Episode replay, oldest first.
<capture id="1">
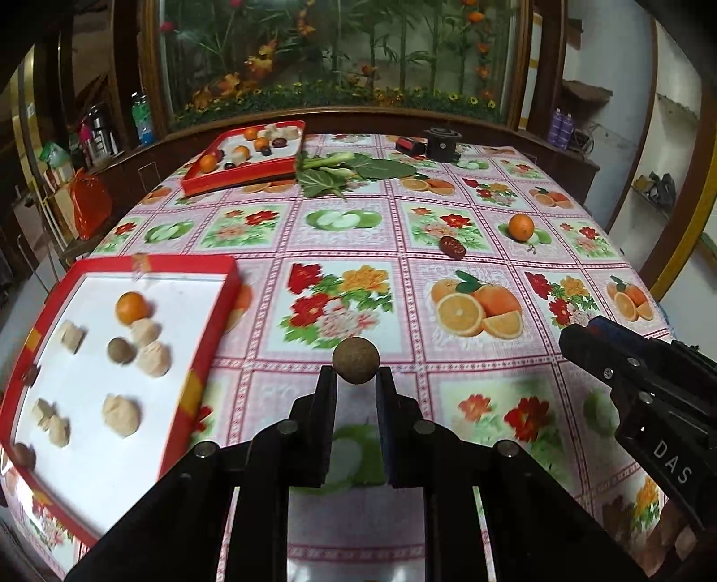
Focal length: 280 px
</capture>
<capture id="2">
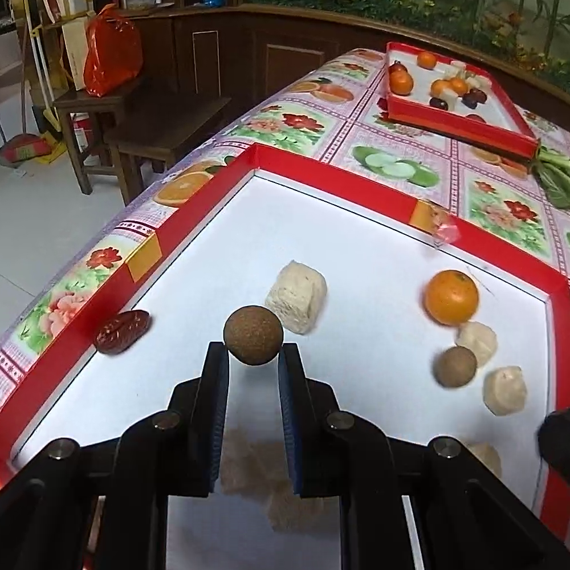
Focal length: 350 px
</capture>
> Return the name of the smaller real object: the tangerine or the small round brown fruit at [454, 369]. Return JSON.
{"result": "small round brown fruit"}
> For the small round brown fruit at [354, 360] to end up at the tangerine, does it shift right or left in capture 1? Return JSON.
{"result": "right"}
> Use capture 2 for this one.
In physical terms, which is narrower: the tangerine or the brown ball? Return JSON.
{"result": "brown ball"}
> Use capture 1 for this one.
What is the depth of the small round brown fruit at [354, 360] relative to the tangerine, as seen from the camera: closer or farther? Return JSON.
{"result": "closer"}
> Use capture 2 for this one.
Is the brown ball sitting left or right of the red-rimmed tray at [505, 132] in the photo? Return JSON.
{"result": "left"}
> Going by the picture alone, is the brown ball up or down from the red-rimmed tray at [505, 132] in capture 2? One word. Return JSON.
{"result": "down"}
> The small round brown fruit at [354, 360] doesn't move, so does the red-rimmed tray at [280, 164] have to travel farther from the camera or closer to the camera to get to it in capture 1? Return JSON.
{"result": "closer"}
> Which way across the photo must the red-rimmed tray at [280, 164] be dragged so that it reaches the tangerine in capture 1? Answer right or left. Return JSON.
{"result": "right"}
